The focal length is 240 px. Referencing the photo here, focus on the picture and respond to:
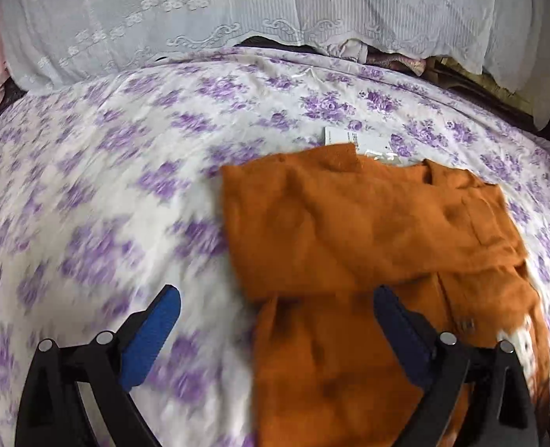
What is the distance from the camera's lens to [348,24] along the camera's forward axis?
369 mm

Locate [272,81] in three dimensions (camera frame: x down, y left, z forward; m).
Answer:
(-0.223, 0.004, 0.332)

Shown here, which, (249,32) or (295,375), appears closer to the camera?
(295,375)

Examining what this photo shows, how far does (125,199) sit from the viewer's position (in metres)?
0.18

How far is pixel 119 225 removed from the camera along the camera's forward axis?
16.8 cm

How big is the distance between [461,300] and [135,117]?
0.41 metres

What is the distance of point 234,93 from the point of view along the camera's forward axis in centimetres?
31.6

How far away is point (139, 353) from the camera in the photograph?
69 millimetres

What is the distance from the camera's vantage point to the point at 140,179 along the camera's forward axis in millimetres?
199

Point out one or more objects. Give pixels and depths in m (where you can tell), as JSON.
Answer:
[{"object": "small orange knit cardigan", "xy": [358, 262], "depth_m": 0.159}, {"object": "white paper tag", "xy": [358, 143]}, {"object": "white lace cover", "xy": [240, 15]}]

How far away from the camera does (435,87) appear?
1.243 feet

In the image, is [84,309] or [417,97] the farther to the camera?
[417,97]

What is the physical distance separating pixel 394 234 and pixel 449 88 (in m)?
0.53

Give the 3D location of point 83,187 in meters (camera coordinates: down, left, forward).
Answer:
(-0.036, 0.197, 0.190)

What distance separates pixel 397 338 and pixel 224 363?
0.10 m

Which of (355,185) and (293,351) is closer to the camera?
(293,351)

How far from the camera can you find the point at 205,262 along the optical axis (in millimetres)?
168

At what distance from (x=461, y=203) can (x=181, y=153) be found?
0.30m
